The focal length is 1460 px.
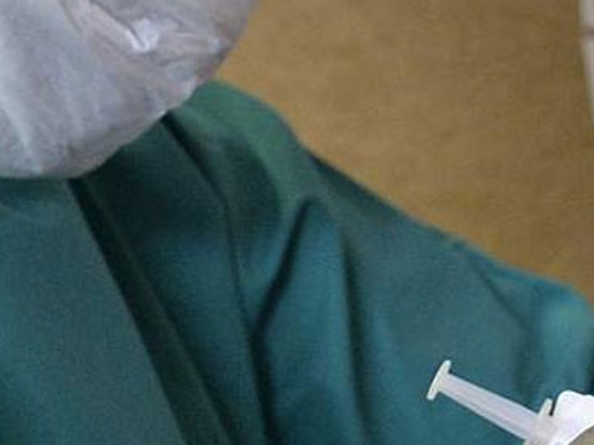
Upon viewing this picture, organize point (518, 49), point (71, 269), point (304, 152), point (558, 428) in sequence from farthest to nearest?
point (518, 49) > point (304, 152) > point (71, 269) > point (558, 428)

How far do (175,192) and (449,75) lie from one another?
435 millimetres

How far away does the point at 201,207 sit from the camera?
1.00 meters

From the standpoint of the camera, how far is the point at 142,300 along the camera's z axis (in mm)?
977

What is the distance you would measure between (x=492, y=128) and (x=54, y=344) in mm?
638

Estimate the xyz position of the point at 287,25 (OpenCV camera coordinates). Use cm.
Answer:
(-1, -18, 136)

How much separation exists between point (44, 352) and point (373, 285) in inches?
10.5

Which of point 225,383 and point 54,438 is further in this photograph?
point 225,383

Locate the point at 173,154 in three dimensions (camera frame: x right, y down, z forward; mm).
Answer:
(-85, -47, 1017)

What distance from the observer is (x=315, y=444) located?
990mm

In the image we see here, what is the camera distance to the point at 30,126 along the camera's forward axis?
803mm

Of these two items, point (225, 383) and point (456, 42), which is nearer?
point (225, 383)

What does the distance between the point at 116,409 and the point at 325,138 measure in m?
0.58

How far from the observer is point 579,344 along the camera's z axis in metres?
1.01

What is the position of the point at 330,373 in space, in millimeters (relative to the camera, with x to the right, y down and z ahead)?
(23, 101, 978)

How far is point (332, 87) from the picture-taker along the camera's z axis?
136cm

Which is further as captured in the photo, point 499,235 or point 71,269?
point 499,235

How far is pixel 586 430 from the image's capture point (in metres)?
0.68

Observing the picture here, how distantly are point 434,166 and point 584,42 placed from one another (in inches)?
7.2

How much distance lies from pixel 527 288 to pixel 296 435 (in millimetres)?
210

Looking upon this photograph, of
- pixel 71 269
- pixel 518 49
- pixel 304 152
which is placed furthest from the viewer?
pixel 518 49

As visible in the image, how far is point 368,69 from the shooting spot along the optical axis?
1.36 metres

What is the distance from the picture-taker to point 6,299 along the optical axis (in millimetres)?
829
